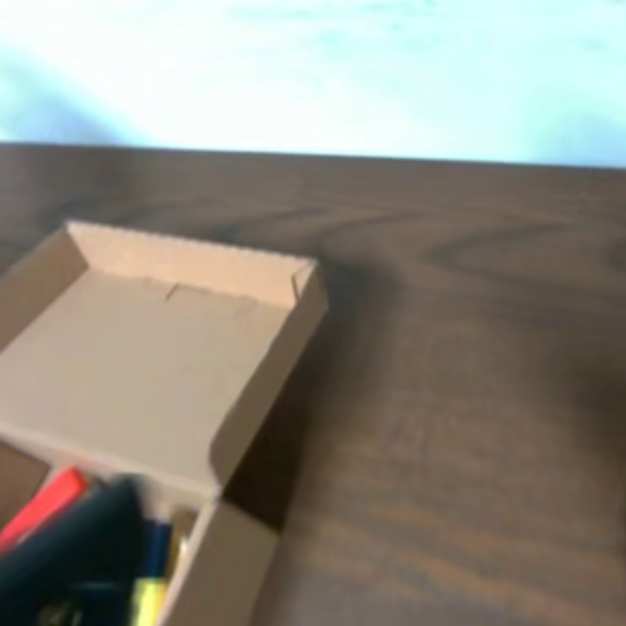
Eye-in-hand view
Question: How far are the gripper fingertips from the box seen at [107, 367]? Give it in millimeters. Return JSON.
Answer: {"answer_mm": 293}

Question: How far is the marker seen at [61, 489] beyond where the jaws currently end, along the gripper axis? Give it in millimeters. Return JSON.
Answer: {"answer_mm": 197}

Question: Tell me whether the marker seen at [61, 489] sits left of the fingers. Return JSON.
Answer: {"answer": true}

